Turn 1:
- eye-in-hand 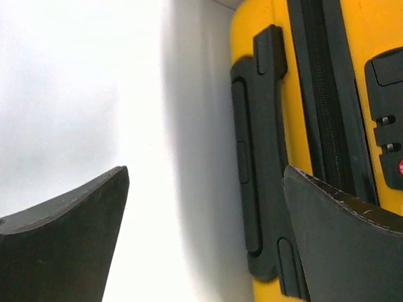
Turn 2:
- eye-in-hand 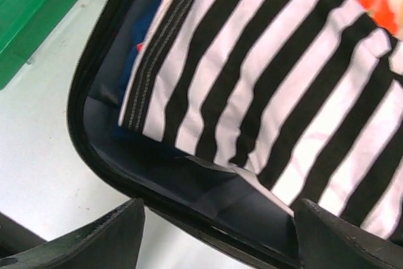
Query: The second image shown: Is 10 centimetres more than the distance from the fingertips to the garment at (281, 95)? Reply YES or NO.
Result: NO
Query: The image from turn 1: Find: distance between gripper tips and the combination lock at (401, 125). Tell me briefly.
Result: The distance separating the combination lock at (401, 125) from the fingertips is 11.2 centimetres.
